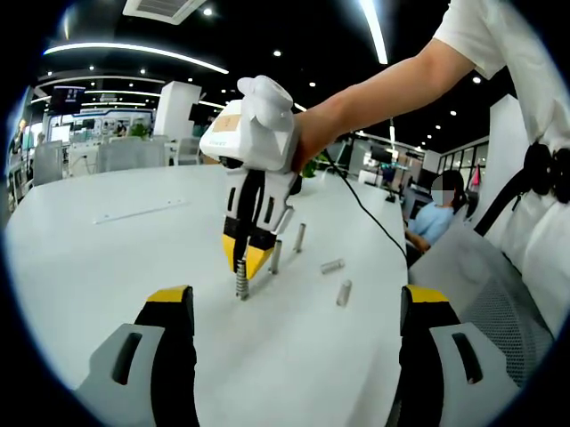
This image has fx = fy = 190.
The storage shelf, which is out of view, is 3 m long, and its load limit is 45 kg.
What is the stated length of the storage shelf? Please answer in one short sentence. The storage shelf is stated to be 3 m long.
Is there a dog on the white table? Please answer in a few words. No, there is not.
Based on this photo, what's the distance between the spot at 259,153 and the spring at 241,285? The distance is about 6.2 inches.
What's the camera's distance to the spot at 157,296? I'd say 2.7 inches.
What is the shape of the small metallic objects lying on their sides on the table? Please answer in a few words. Short and cylindrical.
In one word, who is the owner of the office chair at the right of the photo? Unknown
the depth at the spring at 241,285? About 8.3 inches from the camera.
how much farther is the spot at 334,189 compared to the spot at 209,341 My estimate is 37.9 inches.
